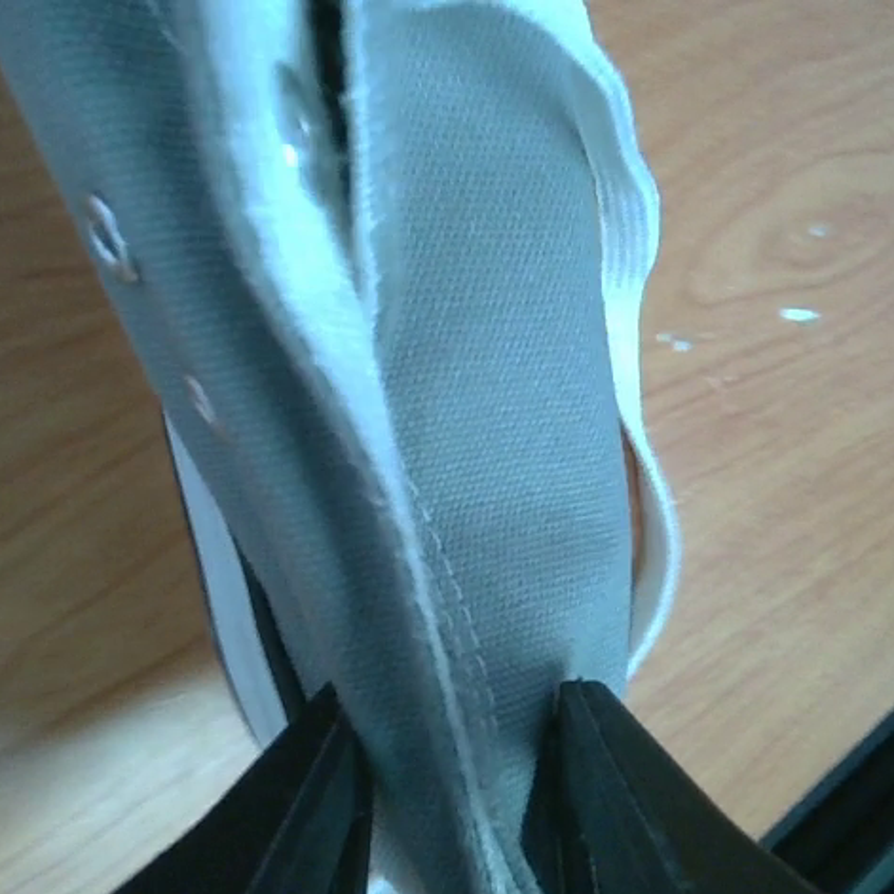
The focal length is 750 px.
The arm's lateral step to align the jaws with the grey canvas sneaker is 0.4cm to the left.
Measured from the camera, the grey canvas sneaker is 8.4cm away.
Aiming the end effector at the grey canvas sneaker requires, in the camera image, a move up.
